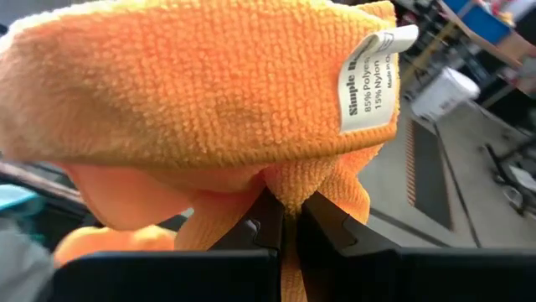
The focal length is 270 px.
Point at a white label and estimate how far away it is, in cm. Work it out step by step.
Pixel: (367, 76)
Endpoints: (354, 130), (386, 30)
Span in the image = sqrt((386 - 354)^2 + (130 - 30)^2) = 105 px
True span: about 2.9 cm
Distance from the camera = focal length * true span / span in the image = 270 * 2.9 / 105 = 7.5 cm
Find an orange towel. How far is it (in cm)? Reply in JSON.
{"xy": [168, 95], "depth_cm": 7.8}
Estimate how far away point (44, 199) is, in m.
0.429
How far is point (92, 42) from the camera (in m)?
0.075
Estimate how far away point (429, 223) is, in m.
2.255
